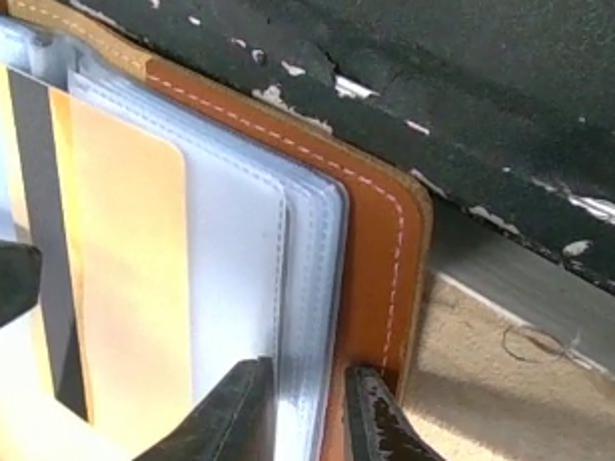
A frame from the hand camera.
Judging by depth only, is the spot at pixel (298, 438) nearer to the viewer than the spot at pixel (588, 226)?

No.

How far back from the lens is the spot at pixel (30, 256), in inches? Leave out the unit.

6.9

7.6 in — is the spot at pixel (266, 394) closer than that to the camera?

Yes.

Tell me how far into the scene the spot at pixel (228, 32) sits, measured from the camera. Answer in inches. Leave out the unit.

5.4

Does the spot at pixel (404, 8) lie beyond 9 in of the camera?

No.

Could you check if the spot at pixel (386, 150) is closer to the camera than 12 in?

Yes.

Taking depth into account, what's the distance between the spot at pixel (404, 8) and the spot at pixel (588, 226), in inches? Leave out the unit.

1.5

